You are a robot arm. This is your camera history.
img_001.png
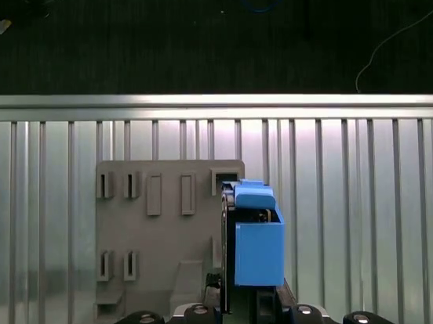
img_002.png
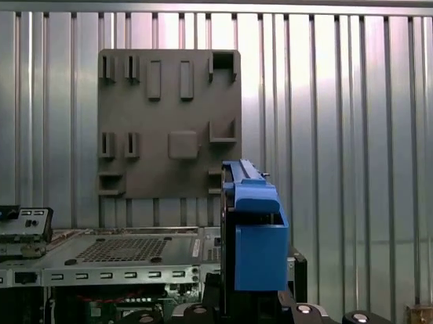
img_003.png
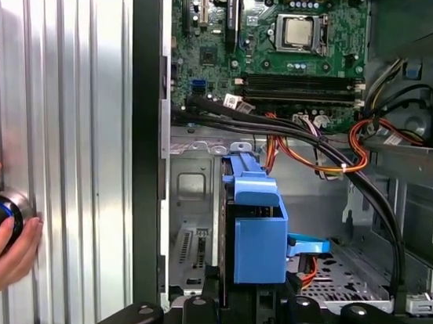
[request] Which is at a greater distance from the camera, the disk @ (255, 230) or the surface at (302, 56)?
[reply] The surface at (302, 56)
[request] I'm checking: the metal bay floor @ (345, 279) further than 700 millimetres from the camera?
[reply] No
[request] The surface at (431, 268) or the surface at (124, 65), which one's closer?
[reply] The surface at (431, 268)
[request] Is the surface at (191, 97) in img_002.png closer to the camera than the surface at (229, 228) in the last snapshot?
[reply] No
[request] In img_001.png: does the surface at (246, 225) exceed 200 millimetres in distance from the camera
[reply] No
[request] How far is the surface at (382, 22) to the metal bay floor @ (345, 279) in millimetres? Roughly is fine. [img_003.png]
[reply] Around 298 millimetres
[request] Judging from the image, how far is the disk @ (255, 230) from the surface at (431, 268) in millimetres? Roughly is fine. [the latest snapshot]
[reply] Around 236 millimetres
